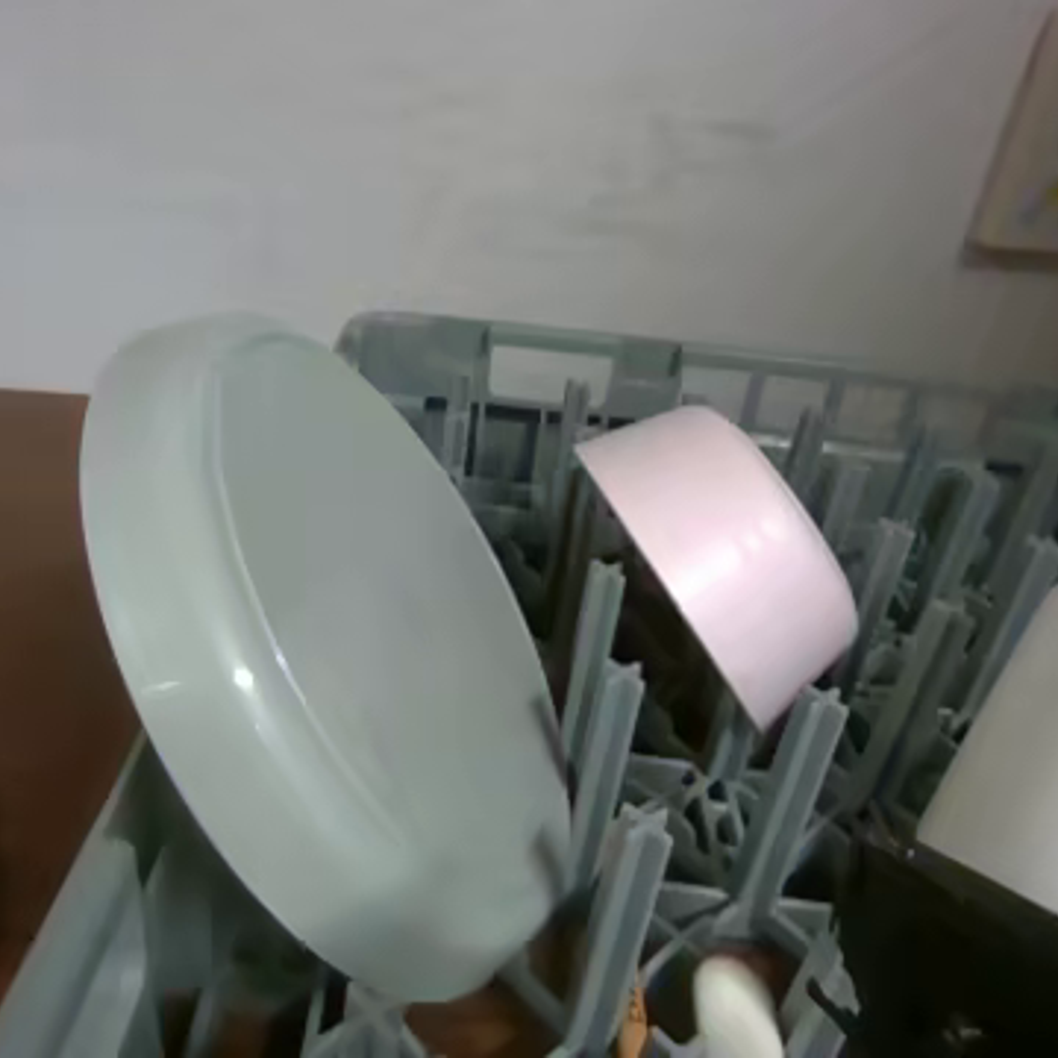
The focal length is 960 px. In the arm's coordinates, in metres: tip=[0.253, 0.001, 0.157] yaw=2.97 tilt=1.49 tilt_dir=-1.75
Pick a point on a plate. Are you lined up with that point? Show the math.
Plate: pixel (324, 648)
Where the gripper would land if it went straight down: below the picture
Offset right in the picture ~ -0.010 m
Offset up in the picture ~ 0.090 m
Picture right, in the arm's axes = (cos(yaw), sin(yaw)) = (cos(2.97), sin(2.97)) = (-0.985, 0.171)
Picture up, in the arm's axes = (-sin(yaw), cos(yaw)) = (-0.171, -0.985)
Move = offset right * picture right + offset up * picture up = -0.010 * (-0.985, 0.171) + 0.090 * (-0.171, -0.985) = (-0.006, -0.090) m
Target = tip + move = (0.253, 0.001) + (-0.006, -0.090) = (0.247, -0.089) m
Distance to move = sqrt((-0.006)**2 + (-0.090)**2) = 0.090 m
Lined up (within 0.02 m)? 0.090 >= 0.02, so no
